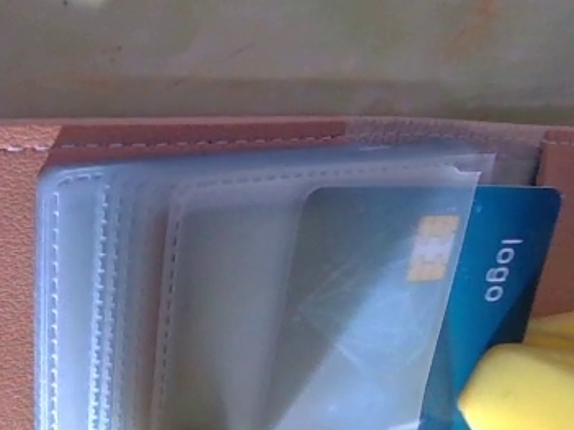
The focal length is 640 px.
Question: What is the distance between the point at (51, 416) and the teal-blue credit card at (506, 268), measured point to point? Tell me briefly.
Answer: Just about 3.0in.

Question: What is the distance between the point at (422, 205) and the point at (241, 224), measured point to point? Tell me briefly.
Answer: Just about 1.2in.

Question: What is the distance between the point at (165, 393) and the point at (293, 236), measured point to point? Tell me briefly.
Answer: Just about 1.1in.

Question: What is the distance between the point at (291, 62) and the point at (58, 327), measured point to point? Tell me briefly.
Answer: Just about 1.9in.

